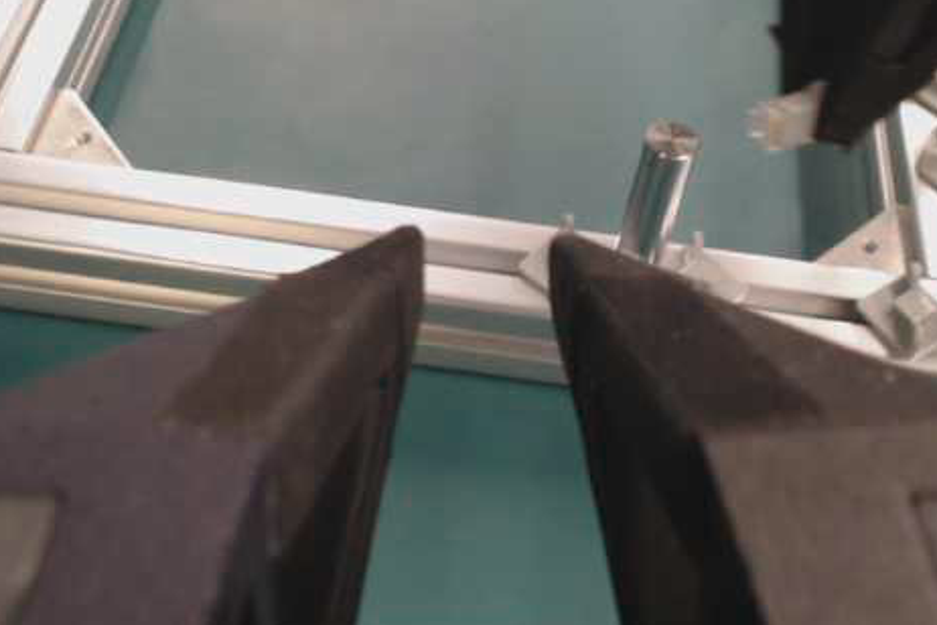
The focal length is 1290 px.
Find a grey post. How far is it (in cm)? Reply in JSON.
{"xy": [672, 145], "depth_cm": 28.9}
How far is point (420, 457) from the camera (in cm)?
32.1
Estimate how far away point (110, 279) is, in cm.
33.1
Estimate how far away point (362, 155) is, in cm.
38.6
